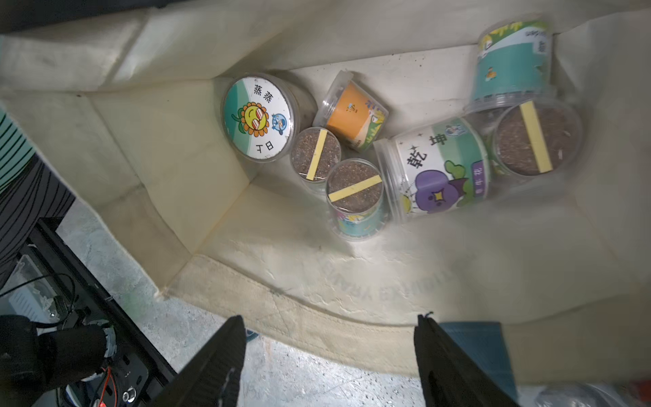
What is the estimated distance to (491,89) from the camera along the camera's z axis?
18.5cm

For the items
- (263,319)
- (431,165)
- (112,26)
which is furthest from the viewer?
(431,165)

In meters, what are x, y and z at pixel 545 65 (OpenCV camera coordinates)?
(0.163, -0.097, 0.173)

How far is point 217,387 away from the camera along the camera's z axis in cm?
7.6

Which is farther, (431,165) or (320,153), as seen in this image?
(320,153)

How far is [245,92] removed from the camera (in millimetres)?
230

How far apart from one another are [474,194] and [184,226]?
230 millimetres

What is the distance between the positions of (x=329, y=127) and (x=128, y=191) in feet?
0.552

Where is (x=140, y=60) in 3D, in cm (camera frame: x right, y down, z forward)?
(-10.4, -7.1, 12.4)

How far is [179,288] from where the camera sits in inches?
5.76

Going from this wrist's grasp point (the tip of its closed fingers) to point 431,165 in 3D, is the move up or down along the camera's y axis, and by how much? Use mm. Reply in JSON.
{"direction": "up", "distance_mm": 78}

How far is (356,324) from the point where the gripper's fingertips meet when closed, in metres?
0.094

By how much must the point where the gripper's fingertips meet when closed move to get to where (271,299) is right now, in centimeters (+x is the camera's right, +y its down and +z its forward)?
(-4.5, 1.8, 7.6)

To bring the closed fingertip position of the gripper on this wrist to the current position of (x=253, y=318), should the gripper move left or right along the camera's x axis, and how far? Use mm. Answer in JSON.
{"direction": "left", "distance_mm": 56}

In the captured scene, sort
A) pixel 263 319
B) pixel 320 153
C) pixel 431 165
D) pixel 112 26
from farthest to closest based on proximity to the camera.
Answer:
1. pixel 320 153
2. pixel 431 165
3. pixel 263 319
4. pixel 112 26

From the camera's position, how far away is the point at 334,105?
23.0cm

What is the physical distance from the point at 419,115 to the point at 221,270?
0.767ft

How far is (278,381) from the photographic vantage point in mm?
267

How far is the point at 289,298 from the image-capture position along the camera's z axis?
176 millimetres

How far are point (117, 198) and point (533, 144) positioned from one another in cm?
27.2

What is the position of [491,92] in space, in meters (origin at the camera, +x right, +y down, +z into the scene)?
(0.129, -0.082, 0.185)

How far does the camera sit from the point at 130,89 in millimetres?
145

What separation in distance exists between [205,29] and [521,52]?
8.77 inches

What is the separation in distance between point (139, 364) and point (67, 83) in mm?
350

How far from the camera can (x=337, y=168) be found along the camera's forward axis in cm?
20.3

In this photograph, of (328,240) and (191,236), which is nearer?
(191,236)

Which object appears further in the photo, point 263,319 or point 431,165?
point 431,165
